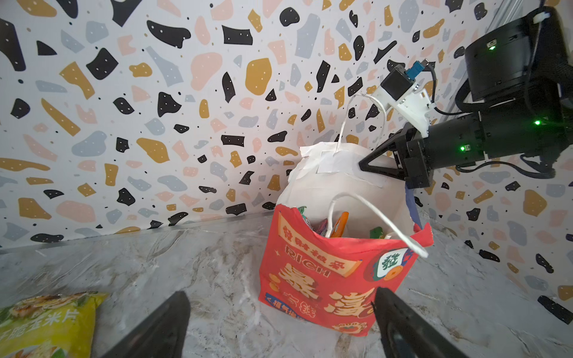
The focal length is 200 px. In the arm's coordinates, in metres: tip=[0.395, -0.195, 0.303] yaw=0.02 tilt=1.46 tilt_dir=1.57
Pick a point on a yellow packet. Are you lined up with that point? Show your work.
Yellow packet: at (46, 326)
Where the gripper would land if it went straight down: below the image
Error right in the image ≈ -0.294 m
Error up in the image ≈ 0.081 m
Image right, in the arm's axes = (cos(yaw), sin(yaw)) = (cos(0.02), sin(0.02)) = (1.000, 0.020)
Image up, in the arm's axes = (-sin(yaw), cos(yaw)) = (-0.020, 1.000)
Move = error right × image right + error up × image up = -0.294 × (1.000, 0.020) + 0.081 × (-0.020, 1.000) = (-0.296, 0.075) m
Target = tip + move = (0.395, -0.195) + (-0.296, 0.075) = (0.099, -0.120) m
Length of the move = √((-0.296)² + 0.075²) = 0.305 m
Lined up (within 0.02 m)? 0.305 ≥ 0.02, so no
